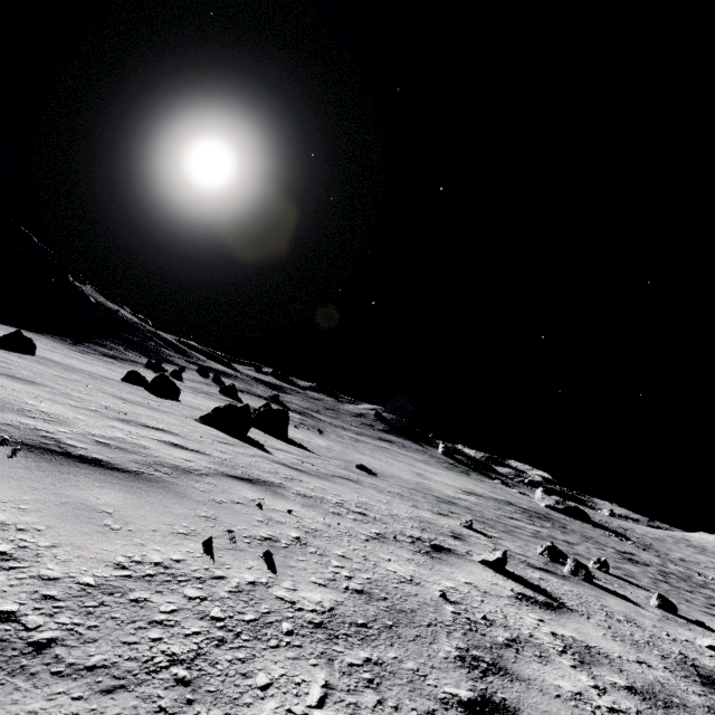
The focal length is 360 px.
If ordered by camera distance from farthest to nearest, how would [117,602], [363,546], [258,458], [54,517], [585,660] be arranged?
[258,458], [363,546], [585,660], [54,517], [117,602]

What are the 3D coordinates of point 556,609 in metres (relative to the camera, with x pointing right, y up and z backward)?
(1.73, -2.19, -3.11)

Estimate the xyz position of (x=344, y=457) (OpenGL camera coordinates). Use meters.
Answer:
(-0.59, -4.58, -16.36)

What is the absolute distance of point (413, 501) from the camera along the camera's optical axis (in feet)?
27.2

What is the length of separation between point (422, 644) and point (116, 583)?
1324 mm

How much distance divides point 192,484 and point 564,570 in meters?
5.79

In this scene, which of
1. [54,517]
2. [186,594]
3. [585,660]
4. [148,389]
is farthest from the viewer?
[148,389]

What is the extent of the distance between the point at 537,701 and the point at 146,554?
179 cm

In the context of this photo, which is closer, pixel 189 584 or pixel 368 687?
pixel 368 687

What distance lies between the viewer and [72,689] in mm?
854

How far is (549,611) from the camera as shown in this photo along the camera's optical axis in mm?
2941

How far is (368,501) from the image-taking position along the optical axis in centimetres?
555

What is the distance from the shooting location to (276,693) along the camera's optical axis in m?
1.06

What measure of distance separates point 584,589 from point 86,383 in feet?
33.2

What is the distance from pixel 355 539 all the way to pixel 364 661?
173cm

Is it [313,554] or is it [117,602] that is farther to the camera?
[313,554]

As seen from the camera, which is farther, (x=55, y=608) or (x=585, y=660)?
(x=585, y=660)

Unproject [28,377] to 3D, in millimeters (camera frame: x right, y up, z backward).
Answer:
(-5281, -314, -5738)

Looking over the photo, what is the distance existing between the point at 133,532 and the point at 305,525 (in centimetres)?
143

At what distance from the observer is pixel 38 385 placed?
5.17m

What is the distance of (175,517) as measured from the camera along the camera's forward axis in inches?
83.0

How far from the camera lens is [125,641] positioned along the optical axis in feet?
3.46

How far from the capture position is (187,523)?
6.84ft
